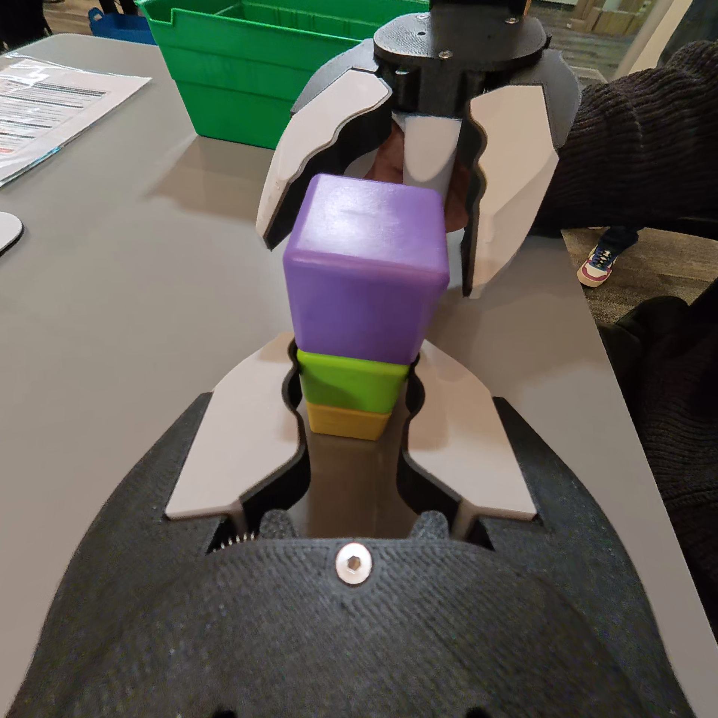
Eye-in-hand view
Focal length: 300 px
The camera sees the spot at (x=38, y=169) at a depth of 11.5 inches.
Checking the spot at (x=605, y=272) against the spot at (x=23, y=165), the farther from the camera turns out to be the spot at (x=605, y=272).
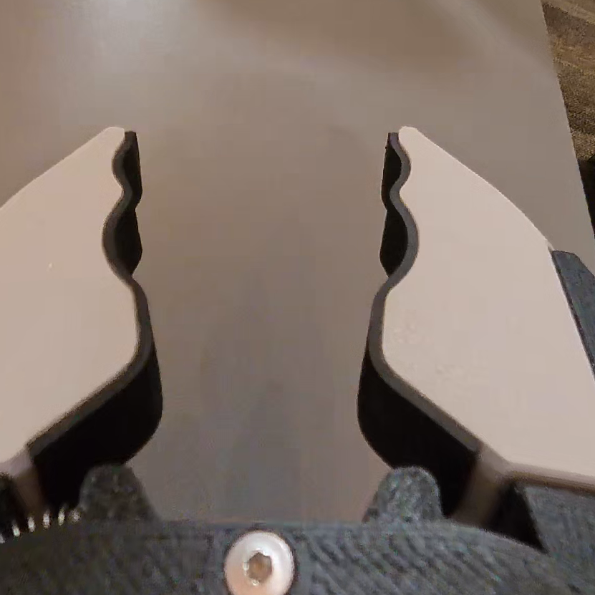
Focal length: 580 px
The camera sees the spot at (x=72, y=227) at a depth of 3.7 inches.
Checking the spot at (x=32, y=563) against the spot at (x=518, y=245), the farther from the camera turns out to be the spot at (x=518, y=245).
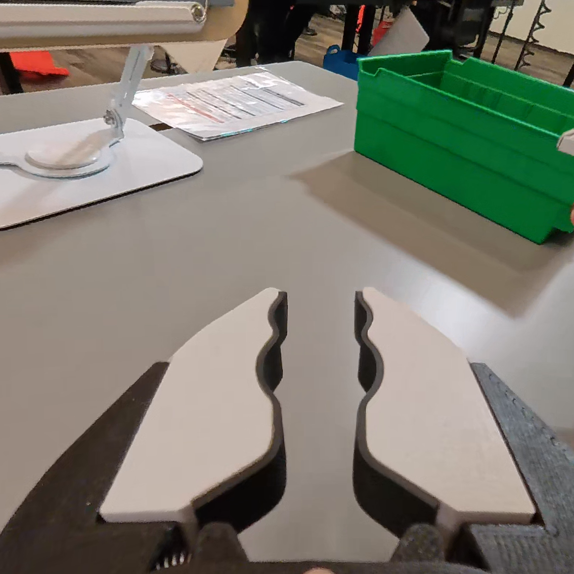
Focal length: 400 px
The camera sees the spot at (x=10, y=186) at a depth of 15.3 inches.
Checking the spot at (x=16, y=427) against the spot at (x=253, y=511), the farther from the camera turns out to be the spot at (x=16, y=427).
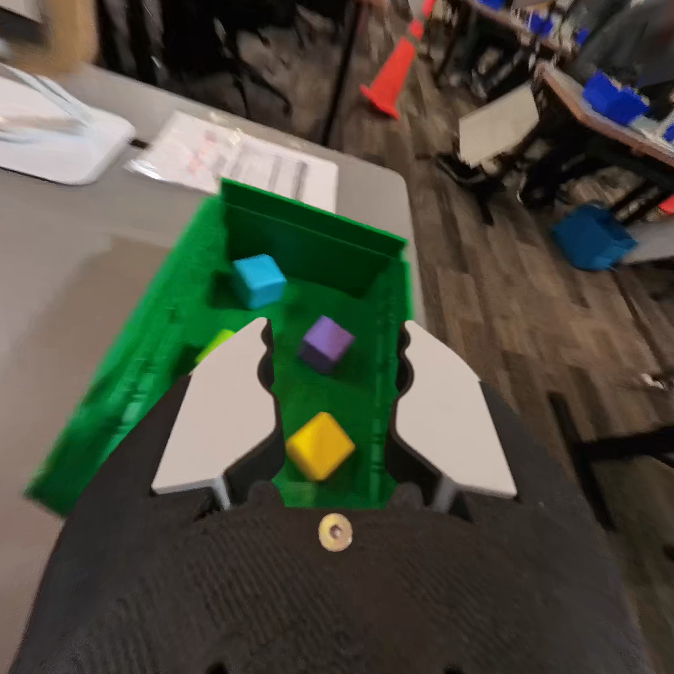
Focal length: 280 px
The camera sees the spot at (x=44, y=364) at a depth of 9.7 inches.
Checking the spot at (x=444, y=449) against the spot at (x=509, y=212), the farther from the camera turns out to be the spot at (x=509, y=212).
